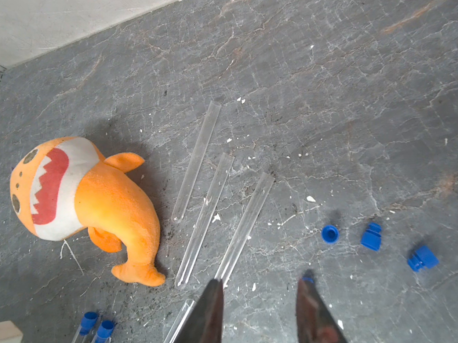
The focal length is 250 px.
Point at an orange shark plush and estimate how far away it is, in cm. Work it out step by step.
Position in the image: (73, 191)
Edges: (21, 161), (159, 233)
Size in pixels = √((159 − 21)² + (233 − 161)²) = 156 px
True size ≈ 18.4 cm
Distance from the camera = focal length × true size ÷ size in pixels = 250 × 18.4 ÷ 156 = 29.5 cm
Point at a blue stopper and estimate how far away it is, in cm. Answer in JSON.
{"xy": [371, 239], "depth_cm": 21.8}
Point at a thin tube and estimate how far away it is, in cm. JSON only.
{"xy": [214, 107], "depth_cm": 33.1}
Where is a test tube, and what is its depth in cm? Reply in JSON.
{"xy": [90, 317], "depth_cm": 29.9}
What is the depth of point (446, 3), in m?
0.262
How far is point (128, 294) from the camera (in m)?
0.300
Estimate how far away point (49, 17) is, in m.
0.488
